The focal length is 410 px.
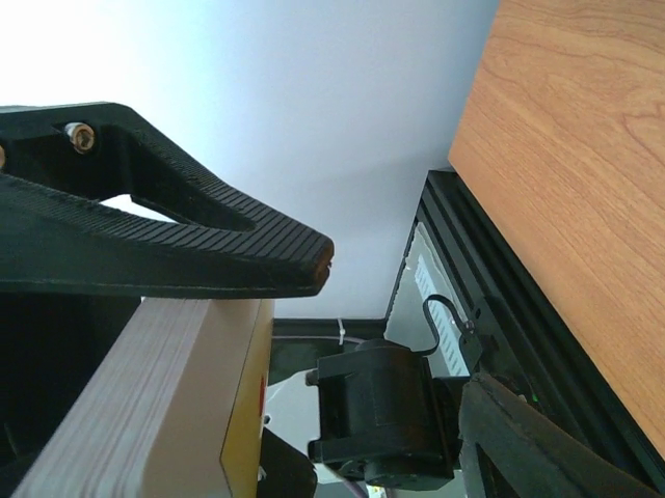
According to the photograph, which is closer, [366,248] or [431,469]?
[431,469]

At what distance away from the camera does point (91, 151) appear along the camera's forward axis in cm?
9.0

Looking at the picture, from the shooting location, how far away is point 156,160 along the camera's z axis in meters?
0.092

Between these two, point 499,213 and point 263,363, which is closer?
point 263,363

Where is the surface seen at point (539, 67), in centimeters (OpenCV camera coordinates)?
(15.2, -13.3, 29.7)

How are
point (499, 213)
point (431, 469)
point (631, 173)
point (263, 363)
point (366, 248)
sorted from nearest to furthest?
point (263, 363) < point (631, 173) < point (431, 469) < point (499, 213) < point (366, 248)

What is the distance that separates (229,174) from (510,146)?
32.4 cm

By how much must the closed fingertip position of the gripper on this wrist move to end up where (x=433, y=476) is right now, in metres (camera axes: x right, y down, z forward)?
(0.060, 0.105, 0.150)

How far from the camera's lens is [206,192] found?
0.084 meters

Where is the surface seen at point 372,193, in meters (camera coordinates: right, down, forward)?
(0.052, -0.072, 0.537)

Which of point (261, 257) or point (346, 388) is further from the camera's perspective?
point (346, 388)

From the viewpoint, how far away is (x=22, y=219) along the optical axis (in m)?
0.060

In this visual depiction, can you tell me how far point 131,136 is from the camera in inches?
3.69

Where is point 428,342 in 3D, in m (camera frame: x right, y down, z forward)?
(0.114, 0.113, 0.485)

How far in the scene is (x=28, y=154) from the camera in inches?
3.05

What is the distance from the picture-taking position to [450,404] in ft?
0.891

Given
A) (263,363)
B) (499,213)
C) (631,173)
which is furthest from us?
(499,213)

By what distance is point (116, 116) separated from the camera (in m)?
0.096

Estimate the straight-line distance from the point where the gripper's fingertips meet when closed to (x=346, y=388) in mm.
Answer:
175

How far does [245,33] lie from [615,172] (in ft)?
1.145

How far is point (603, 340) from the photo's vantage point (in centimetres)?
23.0

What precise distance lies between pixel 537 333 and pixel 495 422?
0.844ft

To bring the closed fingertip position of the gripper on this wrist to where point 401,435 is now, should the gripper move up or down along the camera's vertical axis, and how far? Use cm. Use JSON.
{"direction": "down", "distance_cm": 7.5}

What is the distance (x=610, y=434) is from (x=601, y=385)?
2.7 centimetres

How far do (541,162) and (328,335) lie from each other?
1.493ft

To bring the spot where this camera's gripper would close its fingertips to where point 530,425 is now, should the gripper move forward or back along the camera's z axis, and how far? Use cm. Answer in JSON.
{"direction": "back", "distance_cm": 3.0}

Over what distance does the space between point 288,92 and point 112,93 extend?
18.8 centimetres
